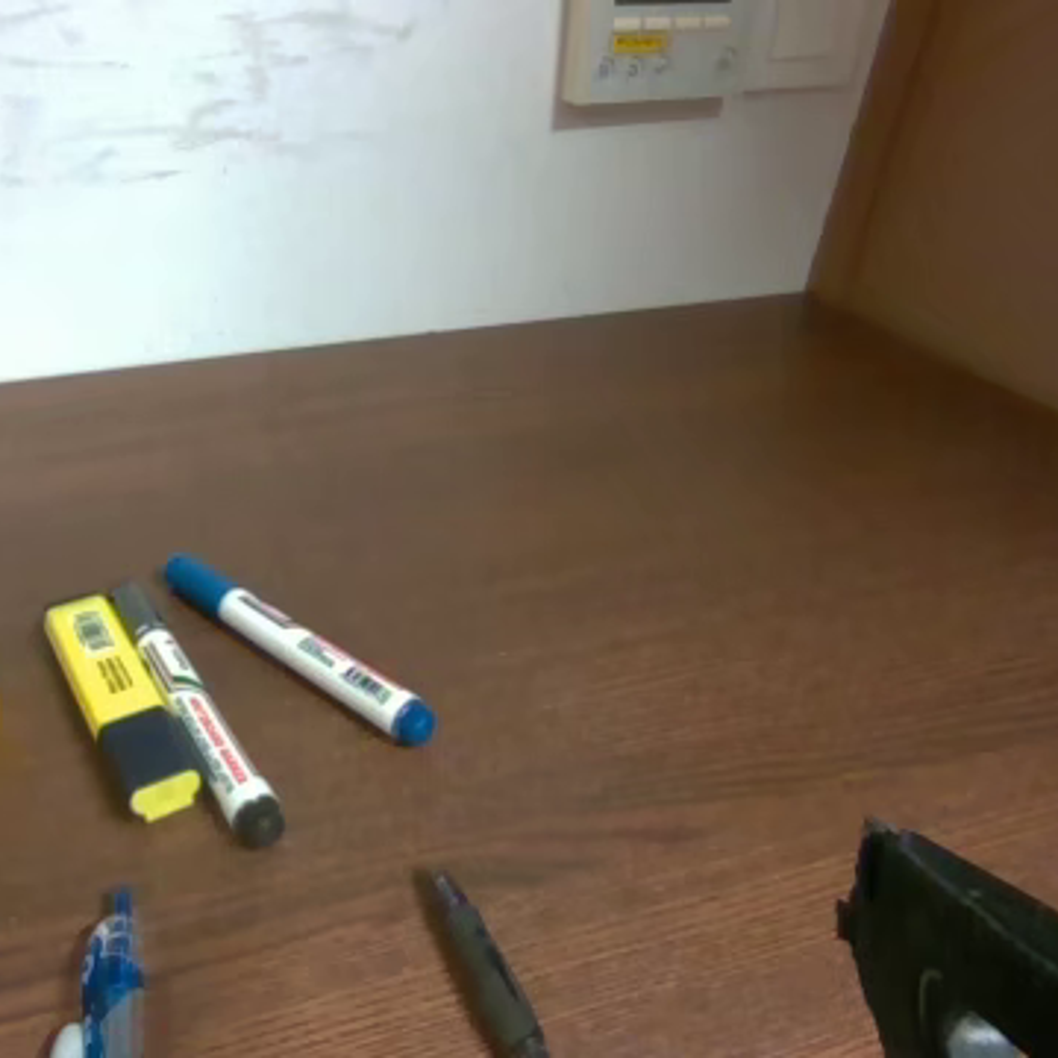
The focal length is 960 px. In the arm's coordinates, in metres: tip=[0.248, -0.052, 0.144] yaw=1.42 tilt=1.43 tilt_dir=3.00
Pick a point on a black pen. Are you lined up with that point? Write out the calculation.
Black pen: at (504, 1012)
Where the gripper would land if it went straight down: below the picture
Error right in the picture ≈ 0.027 m
Error up in the picture ≈ 0.076 m
Picture right, in the arm's axes = (cos(yaw), sin(yaw)) = (cos(1.42), sin(1.42)) = (0.150, 0.989)
Picture up, in the arm's axes = (-sin(yaw), cos(yaw)) = (-0.989, 0.150)
Move = error right * picture right + error up * picture up = 0.027 * (0.150, 0.989) + 0.076 * (-0.989, 0.150) = (-0.071, 0.038) m
New position = tip + move = (0.248, -0.052) + (-0.071, 0.038) = (0.177, -0.014) m
Length of the move = sqrt((-0.071)^2 + 0.038^2) = 0.081 m
Lined up (within 0.02 m)? 0.081 >= 0.02, so no
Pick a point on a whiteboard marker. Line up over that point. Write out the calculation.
Whiteboard marker: at (380, 700)
Where the gripper would land if it went straight down: below the picture
Error right in the picture ≈ -0.006 m
Error up in the picture ≈ 0.182 m
Picture right, in the arm's axes = (cos(yaw), sin(yaw)) = (cos(1.42), sin(1.42)) = (0.150, 0.989)
Picture up, in the arm's axes = (-sin(yaw), cos(yaw)) = (-0.989, 0.150)
Move = error right * picture right + error up * picture up = -0.006 * (0.150, 0.989) + 0.182 * (-0.989, 0.150) = (-0.181, 0.021) m
New position = tip + move = (0.248, -0.052) + (-0.181, 0.021) = (0.067, -0.031) m
Length of the move = sqrt((-0.181)^2 + 0.021^2) = 0.182 m
Lined up before moving (within 0.02 m)? 0.182 >= 0.02, so no
